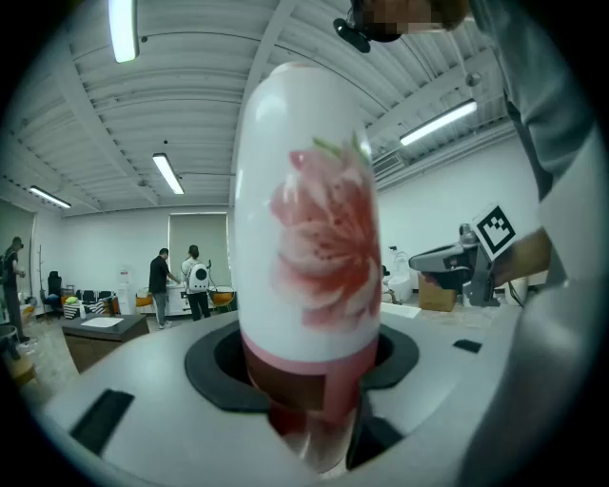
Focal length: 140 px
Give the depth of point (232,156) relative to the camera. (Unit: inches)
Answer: 70.6 inches
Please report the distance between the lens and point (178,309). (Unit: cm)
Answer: 220.8 centimeters
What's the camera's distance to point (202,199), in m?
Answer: 3.002 meters
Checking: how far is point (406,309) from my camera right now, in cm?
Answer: 108.5 centimeters
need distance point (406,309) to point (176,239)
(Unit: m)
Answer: 4.457 meters
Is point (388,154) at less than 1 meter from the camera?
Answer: no
